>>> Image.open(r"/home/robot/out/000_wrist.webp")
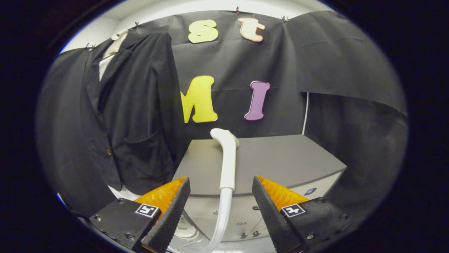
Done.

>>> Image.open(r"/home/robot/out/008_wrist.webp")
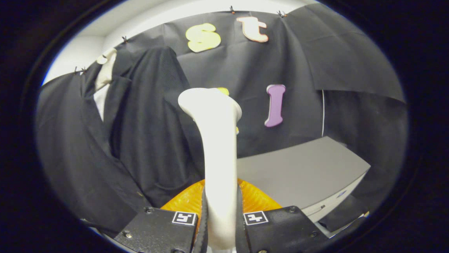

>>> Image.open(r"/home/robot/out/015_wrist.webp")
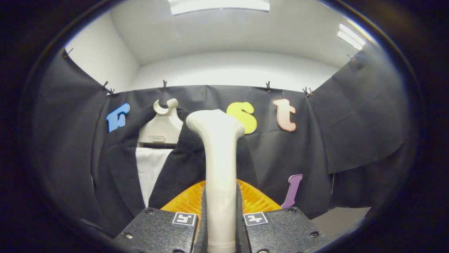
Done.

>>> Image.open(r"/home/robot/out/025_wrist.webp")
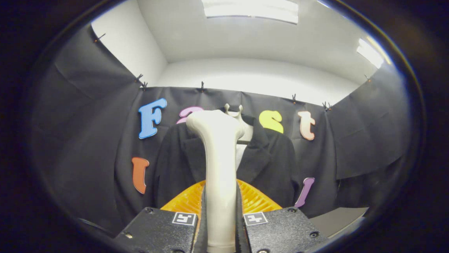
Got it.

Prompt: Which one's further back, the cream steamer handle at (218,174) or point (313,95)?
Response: point (313,95)

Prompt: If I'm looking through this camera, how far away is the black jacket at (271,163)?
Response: 30.8 cm

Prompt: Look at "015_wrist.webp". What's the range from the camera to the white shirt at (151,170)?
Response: 20.8 cm

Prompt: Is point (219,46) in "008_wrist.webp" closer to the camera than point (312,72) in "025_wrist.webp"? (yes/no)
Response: yes

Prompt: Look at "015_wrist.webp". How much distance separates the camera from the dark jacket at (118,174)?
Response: 18.0 cm

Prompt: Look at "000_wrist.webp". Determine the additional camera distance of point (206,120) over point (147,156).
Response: 50.4 cm

